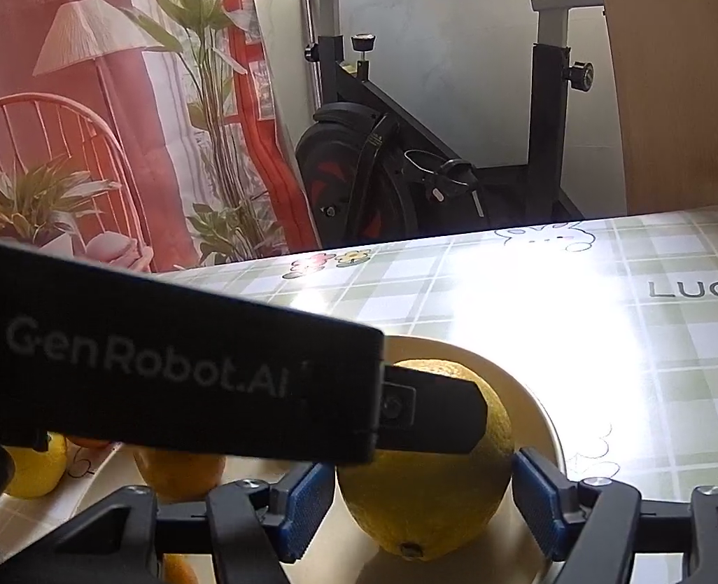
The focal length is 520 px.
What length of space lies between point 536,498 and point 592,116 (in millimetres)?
1216

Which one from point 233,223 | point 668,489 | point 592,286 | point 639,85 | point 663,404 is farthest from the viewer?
point 233,223

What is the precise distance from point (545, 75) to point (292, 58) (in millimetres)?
878

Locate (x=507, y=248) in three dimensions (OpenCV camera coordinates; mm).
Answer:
(110, -33, 380)

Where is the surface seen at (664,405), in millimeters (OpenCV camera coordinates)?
(126, 46, 187)

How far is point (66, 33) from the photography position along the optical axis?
27.71 inches

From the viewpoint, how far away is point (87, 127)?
0.76 meters

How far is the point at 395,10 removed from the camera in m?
1.31

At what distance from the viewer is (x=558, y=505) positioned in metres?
0.09

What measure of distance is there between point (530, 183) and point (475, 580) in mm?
917

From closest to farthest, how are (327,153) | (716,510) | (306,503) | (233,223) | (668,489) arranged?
(716,510)
(306,503)
(668,489)
(233,223)
(327,153)

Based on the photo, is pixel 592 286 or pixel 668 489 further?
pixel 592 286

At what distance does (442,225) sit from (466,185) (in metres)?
0.36

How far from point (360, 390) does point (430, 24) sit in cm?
141.1

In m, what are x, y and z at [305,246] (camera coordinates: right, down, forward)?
(-0.135, -0.113, 1.308)

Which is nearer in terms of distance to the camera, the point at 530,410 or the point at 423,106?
the point at 530,410

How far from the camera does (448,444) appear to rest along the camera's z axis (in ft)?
0.35

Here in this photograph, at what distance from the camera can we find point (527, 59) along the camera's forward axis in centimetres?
113.3

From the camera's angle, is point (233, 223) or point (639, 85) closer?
point (639, 85)

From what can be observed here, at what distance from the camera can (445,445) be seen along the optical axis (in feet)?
0.35

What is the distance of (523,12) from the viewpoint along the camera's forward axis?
107.4 centimetres

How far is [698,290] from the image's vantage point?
0.838ft

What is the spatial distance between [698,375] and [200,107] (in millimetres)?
1018
